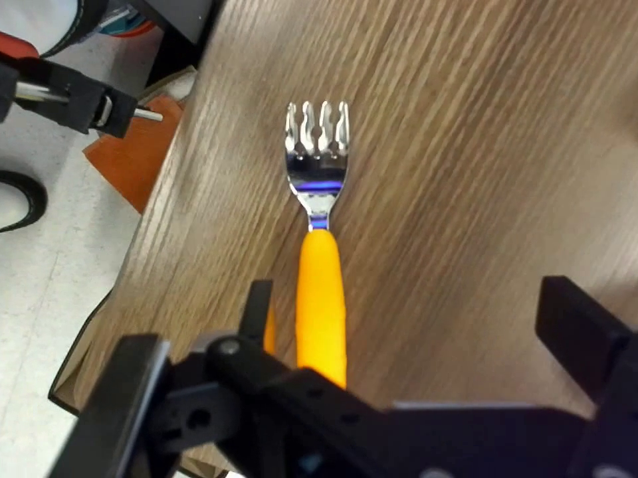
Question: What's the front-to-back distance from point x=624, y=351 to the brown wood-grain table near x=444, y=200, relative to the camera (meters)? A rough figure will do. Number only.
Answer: 0.11

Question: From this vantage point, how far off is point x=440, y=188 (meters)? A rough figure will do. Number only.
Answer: 0.22

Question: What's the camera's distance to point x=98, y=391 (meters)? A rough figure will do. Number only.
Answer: 0.10

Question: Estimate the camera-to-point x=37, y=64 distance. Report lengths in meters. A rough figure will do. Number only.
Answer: 0.20

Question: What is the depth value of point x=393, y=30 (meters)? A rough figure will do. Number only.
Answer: 0.20

